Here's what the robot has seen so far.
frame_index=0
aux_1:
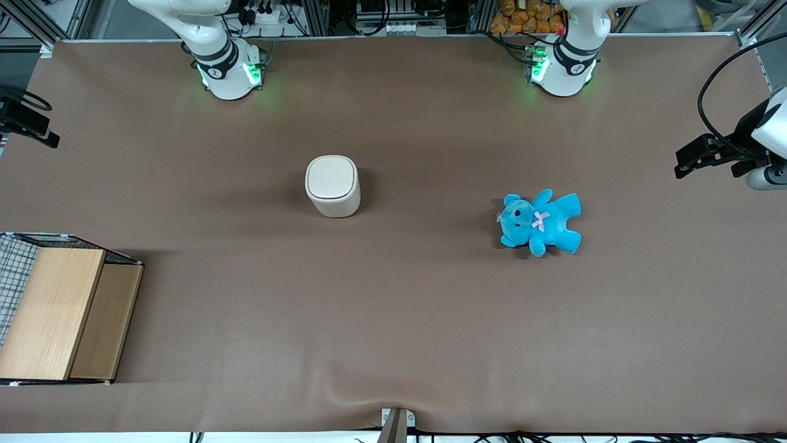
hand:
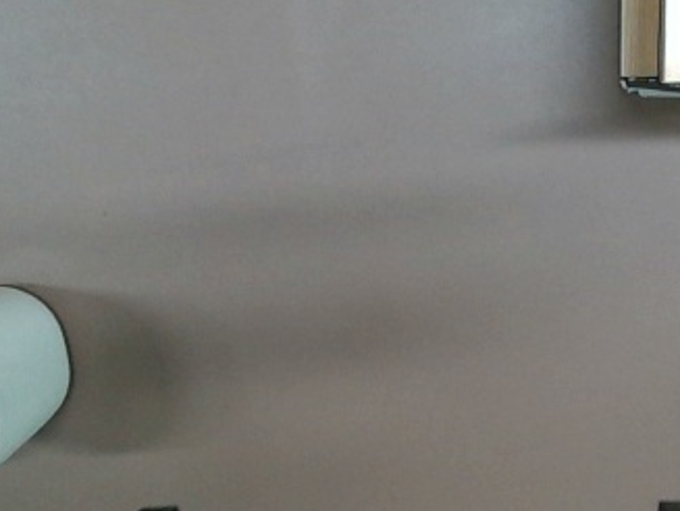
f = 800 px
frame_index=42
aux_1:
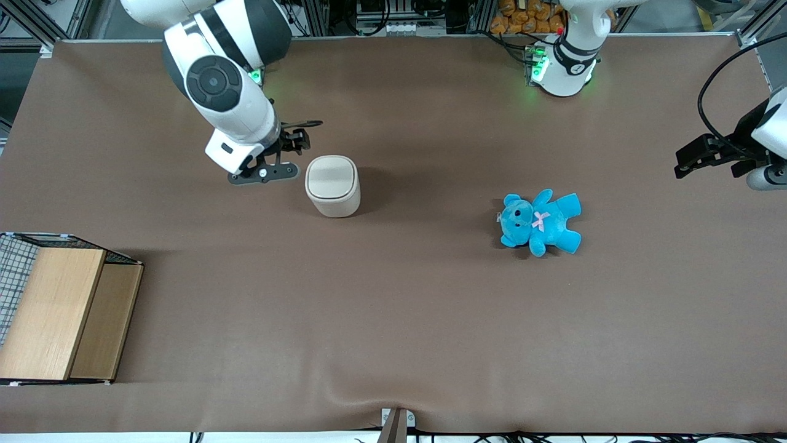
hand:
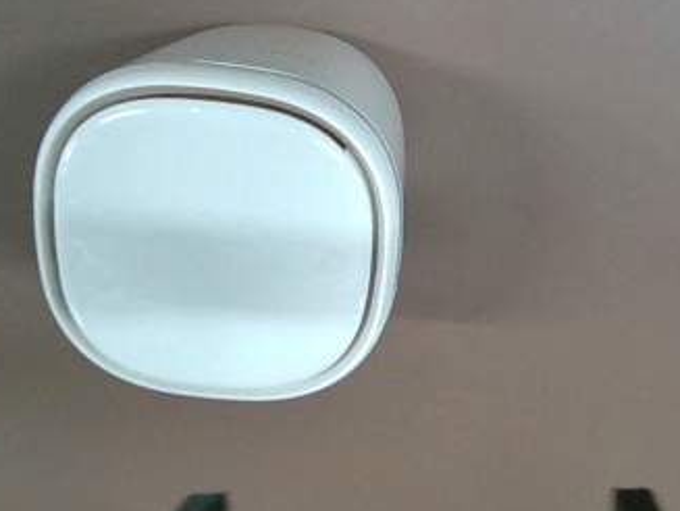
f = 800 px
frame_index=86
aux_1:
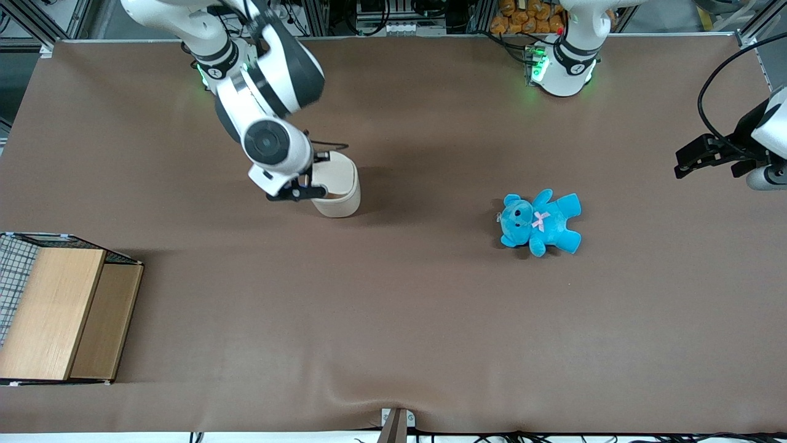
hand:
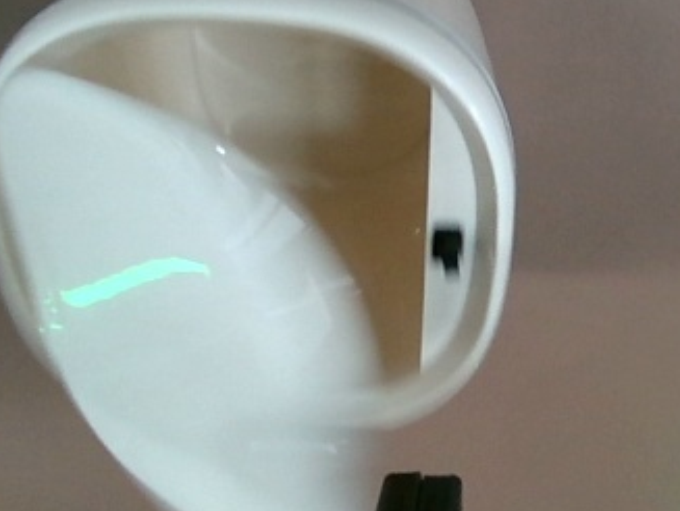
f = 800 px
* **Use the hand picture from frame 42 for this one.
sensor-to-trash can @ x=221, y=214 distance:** 294 mm.
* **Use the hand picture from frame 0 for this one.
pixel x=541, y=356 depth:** 655 mm.
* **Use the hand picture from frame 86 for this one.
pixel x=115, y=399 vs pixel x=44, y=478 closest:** Pixel x=115, y=399.
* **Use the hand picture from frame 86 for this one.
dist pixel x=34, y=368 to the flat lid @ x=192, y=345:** 232 mm.
